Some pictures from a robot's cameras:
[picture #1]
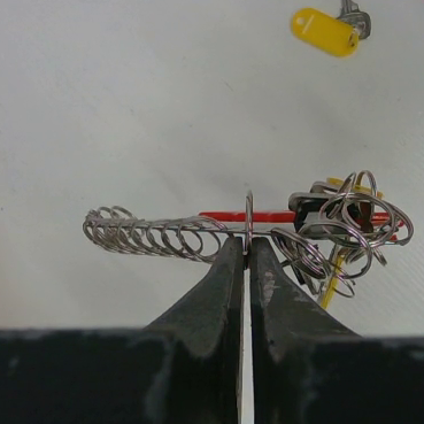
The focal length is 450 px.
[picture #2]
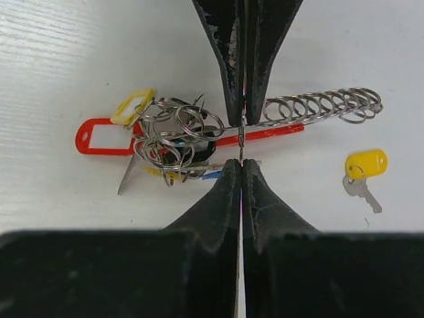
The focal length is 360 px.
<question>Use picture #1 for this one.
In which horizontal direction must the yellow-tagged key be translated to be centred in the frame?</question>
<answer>left</answer>
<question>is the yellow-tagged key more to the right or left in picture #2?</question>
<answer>right</answer>
